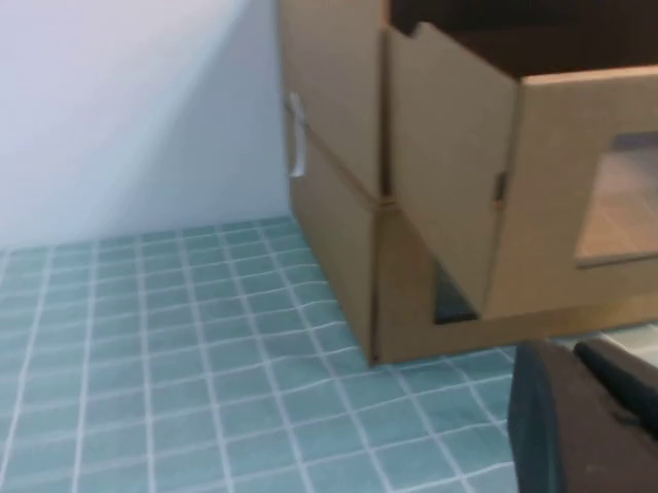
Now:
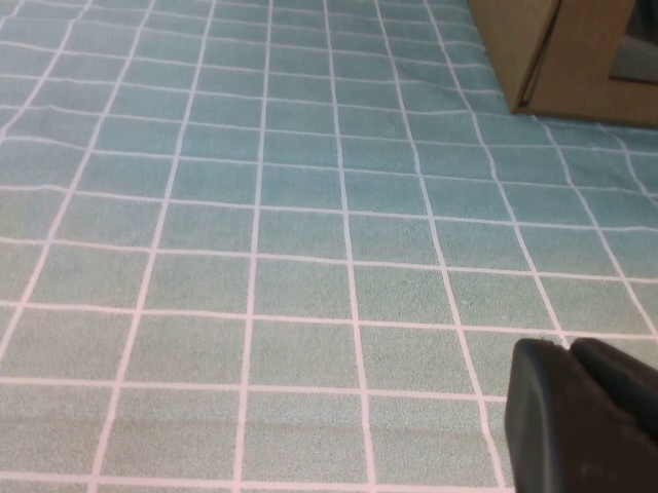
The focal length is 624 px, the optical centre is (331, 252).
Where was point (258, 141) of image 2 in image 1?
[147, 470]
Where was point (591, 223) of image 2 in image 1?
[455, 472]
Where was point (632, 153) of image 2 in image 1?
[475, 383]
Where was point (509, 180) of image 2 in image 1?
[379, 444]
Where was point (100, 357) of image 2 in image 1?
out of view
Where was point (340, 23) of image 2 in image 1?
[208, 311]
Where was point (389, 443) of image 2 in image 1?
out of view
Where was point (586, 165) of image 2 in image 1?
[440, 407]
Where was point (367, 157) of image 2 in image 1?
[251, 459]
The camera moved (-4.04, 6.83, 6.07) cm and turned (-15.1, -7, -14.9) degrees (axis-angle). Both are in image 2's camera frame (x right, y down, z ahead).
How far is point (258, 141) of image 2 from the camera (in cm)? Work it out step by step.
In image 1: (147, 470)
Lens distortion: small
Corrected for the turn = (147, 470) rotated by (15.1, 7, 14.9) degrees = (208, 255)
Shift in y = 255 - 141 = 114 px
Pixels from centre = 255 - 252 = 3 px
Depth = (focal length · move down - pixels from centre · move ahead) / shift = (624 · 6.83 - 3 · 6.07) / 114 = (4261.92 - 18.21) / 114 = 4243.71 / 114 = 37.2 cm
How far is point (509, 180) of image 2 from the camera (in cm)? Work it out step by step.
In image 1: (379, 444)
Lens distortion: small
Corrected for the turn = (379, 444) rotated by (15.1, 7, 14.9) degrees = (424, 292)
Shift in y = 292 - 180 = 112 px
Pixels from centre = 292 - 252 = 40 px
Depth = (focal length · move down - pixels from centre · move ahead) / shift = (624 · 6.83 - 40 · 6.07) / 112 = (4261.92 - 242.8) / 112 = 4019.12 / 112 = 35.9 cm
